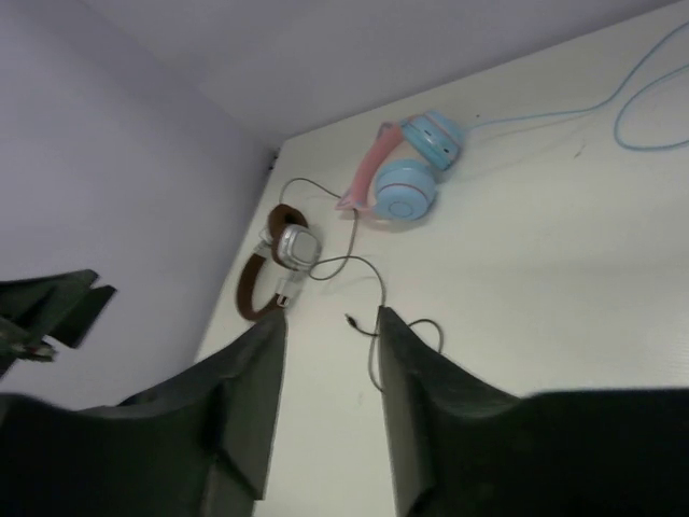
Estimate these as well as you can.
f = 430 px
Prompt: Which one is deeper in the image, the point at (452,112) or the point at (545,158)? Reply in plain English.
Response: The point at (452,112) is the farther one.

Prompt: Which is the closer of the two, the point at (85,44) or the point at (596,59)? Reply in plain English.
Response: Should be the point at (596,59).

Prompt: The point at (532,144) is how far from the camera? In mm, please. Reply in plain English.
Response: Maybe 519 mm.

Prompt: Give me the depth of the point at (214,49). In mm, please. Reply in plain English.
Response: It's about 780 mm away.

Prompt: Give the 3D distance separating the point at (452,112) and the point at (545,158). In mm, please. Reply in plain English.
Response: The distance is about 192 mm.

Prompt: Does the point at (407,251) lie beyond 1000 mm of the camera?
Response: No

